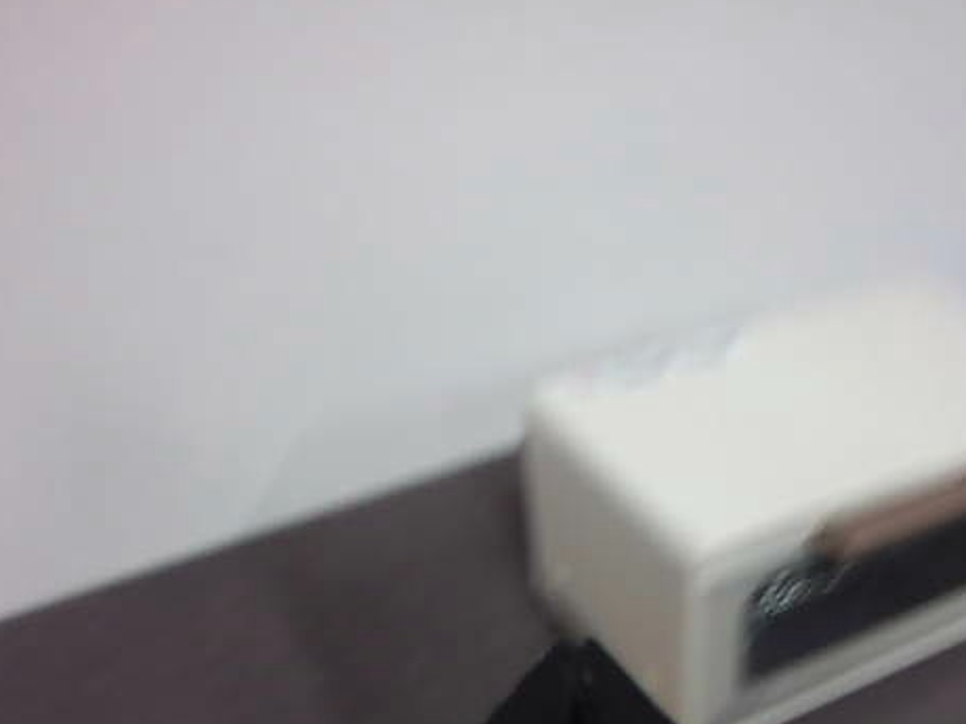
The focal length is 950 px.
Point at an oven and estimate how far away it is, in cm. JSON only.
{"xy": [809, 458], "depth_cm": 57.3}
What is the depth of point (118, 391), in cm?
71.1
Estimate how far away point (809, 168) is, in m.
0.956
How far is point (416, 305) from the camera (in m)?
0.806
